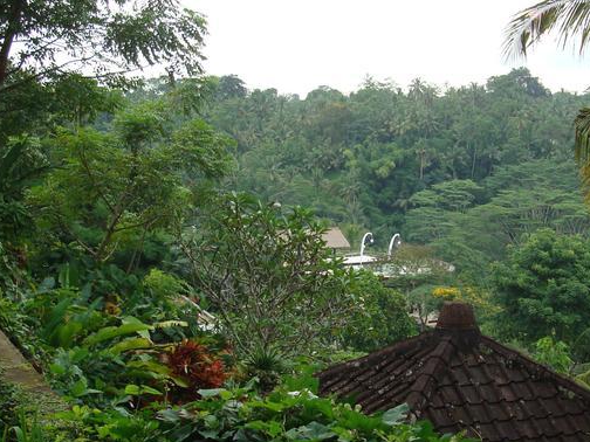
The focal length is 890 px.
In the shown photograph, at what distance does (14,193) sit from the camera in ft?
40.4

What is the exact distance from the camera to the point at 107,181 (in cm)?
1254

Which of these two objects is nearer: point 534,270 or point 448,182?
point 534,270

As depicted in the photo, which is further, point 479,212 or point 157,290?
point 479,212

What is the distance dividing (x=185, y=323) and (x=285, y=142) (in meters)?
41.7

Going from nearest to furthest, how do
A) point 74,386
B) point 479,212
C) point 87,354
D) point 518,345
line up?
point 74,386 → point 87,354 → point 518,345 → point 479,212

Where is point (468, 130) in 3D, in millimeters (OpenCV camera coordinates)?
(9819, -5116, 49528)

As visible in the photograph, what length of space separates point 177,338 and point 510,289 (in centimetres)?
1932

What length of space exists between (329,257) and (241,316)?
39.9 inches

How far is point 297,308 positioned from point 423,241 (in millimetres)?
32708

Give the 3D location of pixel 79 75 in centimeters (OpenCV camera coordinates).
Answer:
(-343, -232, 1438)

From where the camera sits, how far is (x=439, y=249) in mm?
35668

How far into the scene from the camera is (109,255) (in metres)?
13.4

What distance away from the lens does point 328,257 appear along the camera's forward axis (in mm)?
8597

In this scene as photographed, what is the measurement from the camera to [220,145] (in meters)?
13.1

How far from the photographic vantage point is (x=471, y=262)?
35.6 metres

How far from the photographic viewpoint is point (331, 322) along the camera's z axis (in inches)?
330

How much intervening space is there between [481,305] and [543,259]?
2562mm

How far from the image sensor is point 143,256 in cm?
1484

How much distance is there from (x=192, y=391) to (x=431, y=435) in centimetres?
363

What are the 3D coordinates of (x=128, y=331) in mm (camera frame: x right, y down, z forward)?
(-1358, 906, 7355)

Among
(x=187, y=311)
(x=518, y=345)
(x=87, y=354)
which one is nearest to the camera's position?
(x=87, y=354)

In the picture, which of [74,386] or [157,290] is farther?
[157,290]
